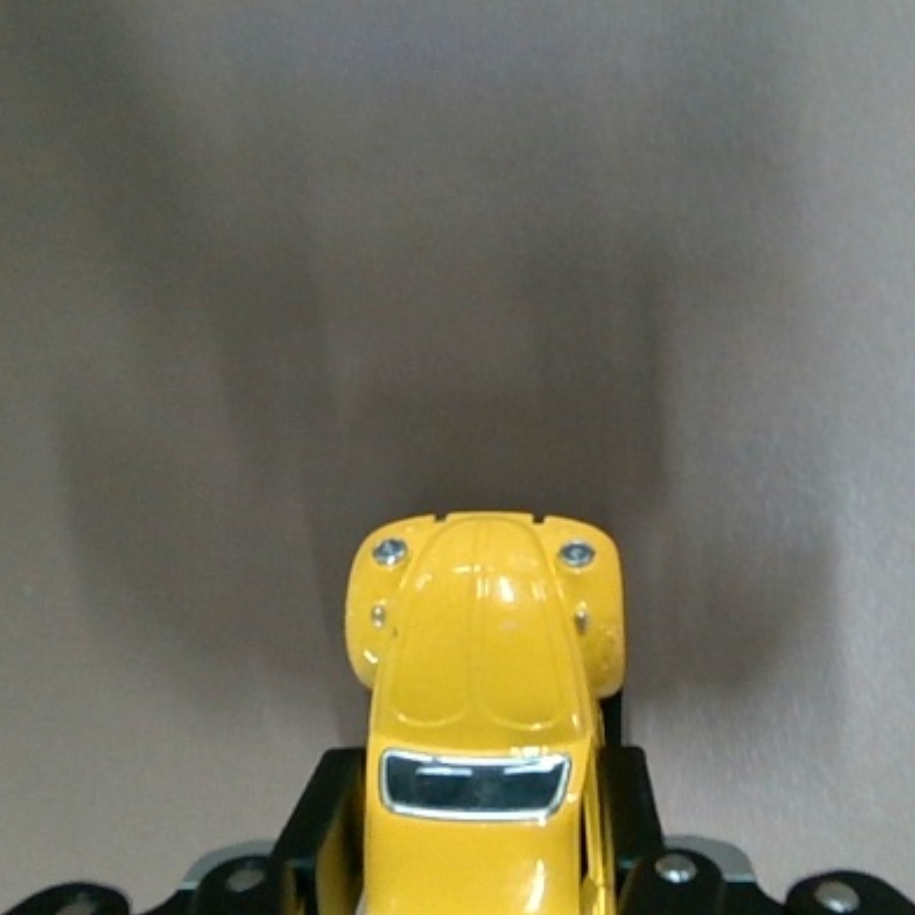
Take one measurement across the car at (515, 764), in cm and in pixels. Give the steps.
Real size ≈ 3.3 cm
Edge pixels: (367, 764), (596, 764)
Size in pixels = 596 - 367 = 229 px
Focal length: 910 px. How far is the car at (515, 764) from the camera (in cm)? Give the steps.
Distance = focal length × real size / size in pixels = 910 × 3.3 / 229 = 13.1 cm
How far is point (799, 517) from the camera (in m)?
0.156
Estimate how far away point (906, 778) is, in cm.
16.1
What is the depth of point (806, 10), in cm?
14.4
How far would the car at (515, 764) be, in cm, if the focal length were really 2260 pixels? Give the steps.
Distance = focal length × real size / size in pixels = 2260 × 3.3 / 229 = 32.6 cm
